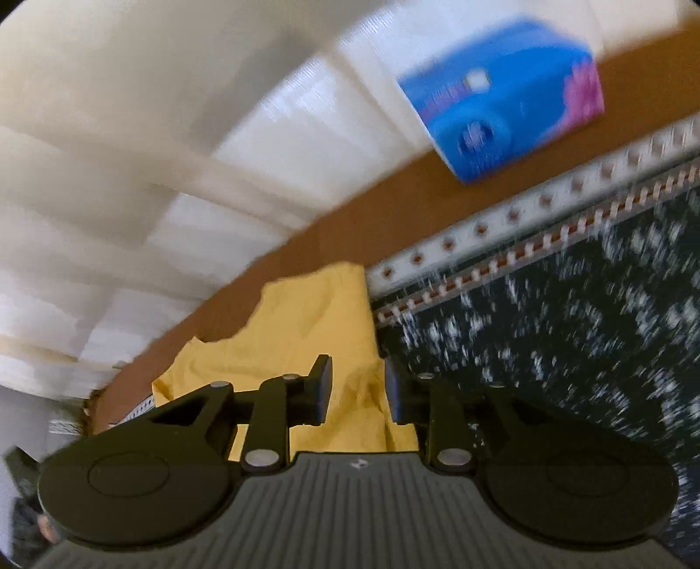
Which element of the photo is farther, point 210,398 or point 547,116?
point 547,116

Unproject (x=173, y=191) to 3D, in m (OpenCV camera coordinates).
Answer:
(-0.181, -0.094, 0.278)

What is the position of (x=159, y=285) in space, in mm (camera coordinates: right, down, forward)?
(-258, -3, 374)

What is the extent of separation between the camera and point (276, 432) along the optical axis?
0.065 m

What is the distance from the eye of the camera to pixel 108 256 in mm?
313

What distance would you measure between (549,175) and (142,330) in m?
0.575

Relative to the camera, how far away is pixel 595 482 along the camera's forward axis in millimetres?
41

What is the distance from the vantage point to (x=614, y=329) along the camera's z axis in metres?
0.124

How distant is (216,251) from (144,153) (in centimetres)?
14.5

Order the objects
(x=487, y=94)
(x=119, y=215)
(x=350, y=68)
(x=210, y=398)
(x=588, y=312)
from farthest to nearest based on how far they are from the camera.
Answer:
1. (x=119, y=215)
2. (x=350, y=68)
3. (x=487, y=94)
4. (x=588, y=312)
5. (x=210, y=398)

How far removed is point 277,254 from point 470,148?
0.226m

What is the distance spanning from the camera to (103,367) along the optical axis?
1.828ft

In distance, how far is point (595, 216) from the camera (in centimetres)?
14.7

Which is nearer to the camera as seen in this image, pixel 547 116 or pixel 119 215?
pixel 547 116

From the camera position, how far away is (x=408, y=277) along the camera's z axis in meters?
0.216

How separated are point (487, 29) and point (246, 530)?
31.3cm

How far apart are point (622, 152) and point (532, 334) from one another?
136 mm

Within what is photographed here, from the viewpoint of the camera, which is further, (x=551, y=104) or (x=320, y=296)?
(x=320, y=296)

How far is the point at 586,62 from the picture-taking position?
13.1cm

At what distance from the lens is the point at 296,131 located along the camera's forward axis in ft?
0.857

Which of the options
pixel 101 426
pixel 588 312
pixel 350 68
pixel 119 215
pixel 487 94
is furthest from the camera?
pixel 101 426

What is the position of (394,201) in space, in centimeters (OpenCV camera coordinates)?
(3.1, -6.9, 25.8)

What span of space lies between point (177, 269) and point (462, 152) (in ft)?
1.120
